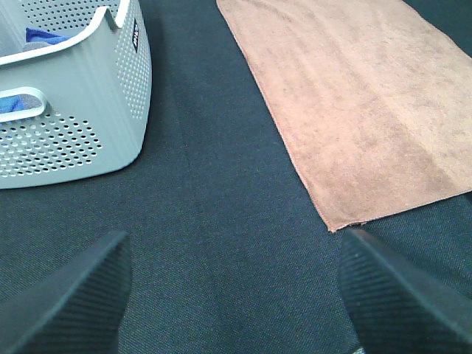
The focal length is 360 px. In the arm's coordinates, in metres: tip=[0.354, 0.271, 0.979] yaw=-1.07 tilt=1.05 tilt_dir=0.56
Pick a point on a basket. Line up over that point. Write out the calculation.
Basket: pixel (74, 110)
Going straight down, the gripper lands: below the image
Error right in the image ≈ -0.172 m
Error up in the image ≈ 0.219 m
Image right, in the arm's axes = (cos(yaw), sin(yaw)) = (cos(-1.07), sin(-1.07)) = (0.480, -0.877)
Image up, in the arm's axes = (-sin(yaw), cos(yaw)) = (0.877, 0.480)
Move = error right * image right + error up * image up = -0.172 * (0.480, -0.877) + 0.219 * (0.877, 0.480) = (0.110, 0.256) m
Target = tip + move = (0.354, 0.271) + (0.110, 0.256) = (0.464, 0.527) m
Distance to move = sqrt(0.110^2 + 0.256^2) = 0.279 m
Already lined up (within 0.02 m)? 0.279 >= 0.02, so no
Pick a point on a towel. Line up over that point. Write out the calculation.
Towel: pixel (361, 102)
Going straight down, the gripper lands: below the image
Error right in the image ≈ 0.158 m
Error up in the image ≈ 0.332 m
Image right, in the arm's axes = (cos(yaw), sin(yaw)) = (cos(-1.07), sin(-1.07)) = (0.480, -0.877)
Image up, in the arm's axes = (-sin(yaw), cos(yaw)) = (0.877, 0.480)
Move = error right * image right + error up * image up = 0.158 * (0.480, -0.877) + 0.332 * (0.877, 0.480) = (0.367, 0.021) m
Target = tip + move = (0.354, 0.271) + (0.367, 0.021) = (0.721, 0.292) m
Distance to move = sqrt(0.367^2 + 0.021^2) = 0.368 m
Already lined up (within 0.02 m)? 0.368 >= 0.02, so no
